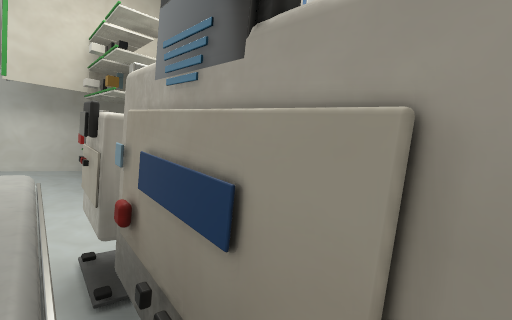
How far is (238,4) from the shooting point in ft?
1.50

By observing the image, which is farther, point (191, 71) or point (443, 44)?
point (191, 71)

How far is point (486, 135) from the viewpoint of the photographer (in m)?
0.20

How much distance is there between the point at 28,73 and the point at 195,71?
5151 mm

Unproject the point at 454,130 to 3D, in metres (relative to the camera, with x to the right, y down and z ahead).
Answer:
(0.171, -0.025, 0.221)

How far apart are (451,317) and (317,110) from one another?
0.23m

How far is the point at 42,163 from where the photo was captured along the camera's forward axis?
4849 millimetres

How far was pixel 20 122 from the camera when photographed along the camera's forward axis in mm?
4569

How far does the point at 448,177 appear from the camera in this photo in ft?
0.73

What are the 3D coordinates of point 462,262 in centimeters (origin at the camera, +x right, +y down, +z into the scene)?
(17.3, 8.6, 21.5)

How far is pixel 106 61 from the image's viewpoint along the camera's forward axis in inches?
148.52

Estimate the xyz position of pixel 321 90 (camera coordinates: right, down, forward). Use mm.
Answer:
(82, -88, 323)

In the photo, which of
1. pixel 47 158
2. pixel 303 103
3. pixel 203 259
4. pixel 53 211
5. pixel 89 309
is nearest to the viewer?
pixel 303 103

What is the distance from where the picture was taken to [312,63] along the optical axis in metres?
0.33

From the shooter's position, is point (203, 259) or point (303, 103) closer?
point (303, 103)

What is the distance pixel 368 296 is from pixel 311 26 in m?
0.32

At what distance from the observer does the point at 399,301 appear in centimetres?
25.0

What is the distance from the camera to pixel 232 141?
0.42 metres

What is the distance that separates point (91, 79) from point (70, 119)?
1340 mm

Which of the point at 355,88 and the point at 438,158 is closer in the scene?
the point at 438,158

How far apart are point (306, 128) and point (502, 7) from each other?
0.19 meters

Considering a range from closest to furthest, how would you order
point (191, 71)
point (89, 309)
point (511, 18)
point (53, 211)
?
point (511, 18) → point (191, 71) → point (89, 309) → point (53, 211)

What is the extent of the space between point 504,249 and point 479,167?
6.4 cm
